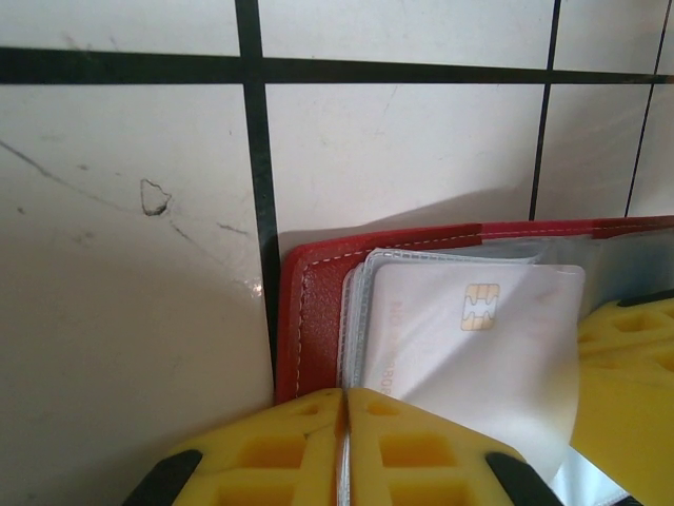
Depth estimate for the red card holder located at (308, 316), please. In m, please.
Answer: 0.082
For the log: distance between the red card holder located at (308, 316) and pixel (260, 370) in m?
Answer: 0.014
I want to know how far pixel (108, 410) is from the camera. In m, please.
Answer: 0.064
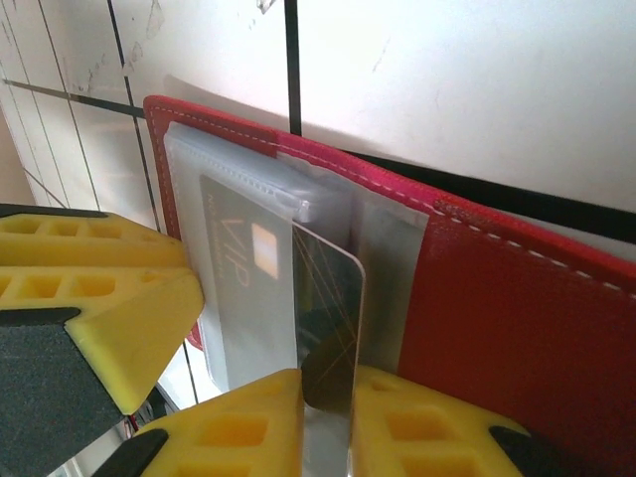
Depth estimate for the black gold-lined card located at (333, 328), please. In m, please.
Answer: 0.077
For the log: distance between the black gold-lined card located at (333, 328) and pixel (364, 437) in m?
Answer: 0.021
I want to know how far pixel (408, 142) is from the camera. In m, please.
Answer: 0.068
